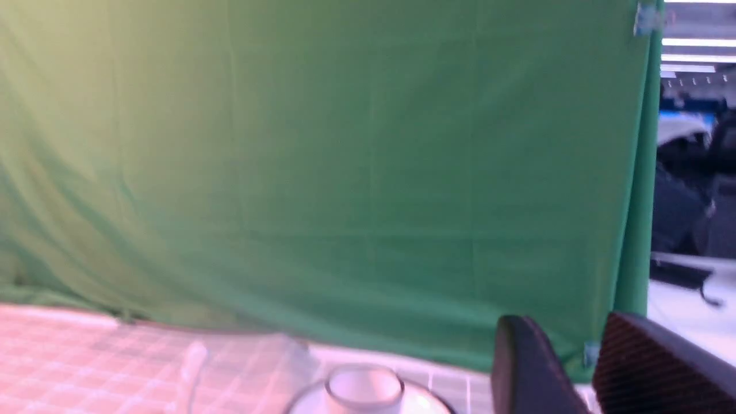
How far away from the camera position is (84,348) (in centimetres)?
67.1

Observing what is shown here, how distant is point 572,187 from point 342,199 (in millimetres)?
287

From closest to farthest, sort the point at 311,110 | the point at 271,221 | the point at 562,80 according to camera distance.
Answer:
the point at 562,80, the point at 311,110, the point at 271,221

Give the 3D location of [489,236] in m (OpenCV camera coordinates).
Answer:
(0.140, 0.025, 0.660)

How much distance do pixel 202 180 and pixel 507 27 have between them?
0.443 metres

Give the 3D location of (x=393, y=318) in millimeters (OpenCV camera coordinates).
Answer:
(21, 139, 710)

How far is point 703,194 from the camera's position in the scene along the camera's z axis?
1180 mm

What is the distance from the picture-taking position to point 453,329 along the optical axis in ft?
2.270

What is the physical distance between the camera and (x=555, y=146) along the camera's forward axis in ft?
2.010

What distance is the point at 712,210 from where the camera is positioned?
121.3 centimetres

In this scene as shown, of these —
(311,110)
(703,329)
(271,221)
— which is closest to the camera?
(311,110)

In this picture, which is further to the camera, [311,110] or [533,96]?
[311,110]

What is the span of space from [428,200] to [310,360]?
25.4cm

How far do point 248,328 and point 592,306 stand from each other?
1.507ft

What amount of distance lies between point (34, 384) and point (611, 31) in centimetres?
74.8

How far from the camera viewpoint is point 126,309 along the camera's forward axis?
0.775 m

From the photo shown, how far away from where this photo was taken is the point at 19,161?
2.583 feet

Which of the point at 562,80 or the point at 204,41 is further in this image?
the point at 204,41

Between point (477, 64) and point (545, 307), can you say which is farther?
point (545, 307)

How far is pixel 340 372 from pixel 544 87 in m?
0.387

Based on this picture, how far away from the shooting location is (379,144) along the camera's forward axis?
65.9cm

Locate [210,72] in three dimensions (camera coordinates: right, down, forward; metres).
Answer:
(-0.218, -0.187, 0.681)

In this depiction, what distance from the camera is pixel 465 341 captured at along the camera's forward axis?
27.22 inches
